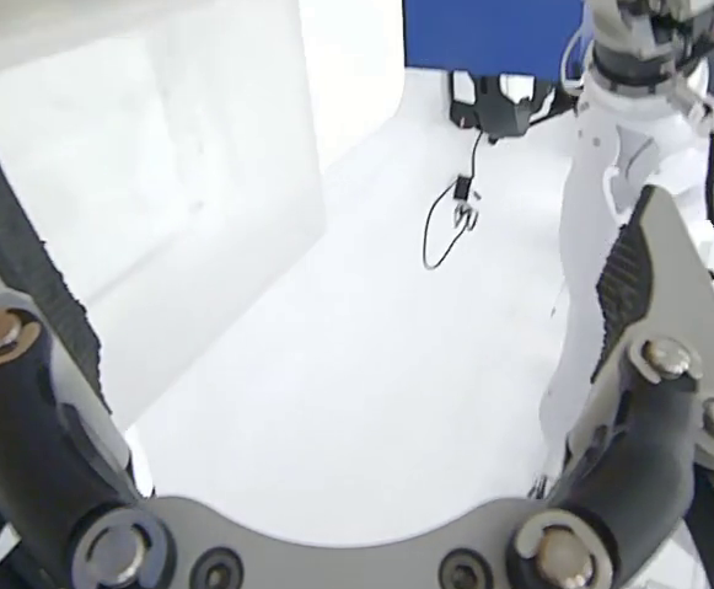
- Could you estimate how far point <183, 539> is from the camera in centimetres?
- 6.8cm.
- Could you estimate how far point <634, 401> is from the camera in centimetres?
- 8.3cm.
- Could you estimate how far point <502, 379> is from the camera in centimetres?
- 433.5cm.
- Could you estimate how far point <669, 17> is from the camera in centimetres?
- 30.1cm.
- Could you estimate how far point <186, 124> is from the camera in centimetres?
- 41.5cm.
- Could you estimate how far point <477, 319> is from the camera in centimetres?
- 367.9cm.
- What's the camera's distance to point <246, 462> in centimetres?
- 190.8cm.
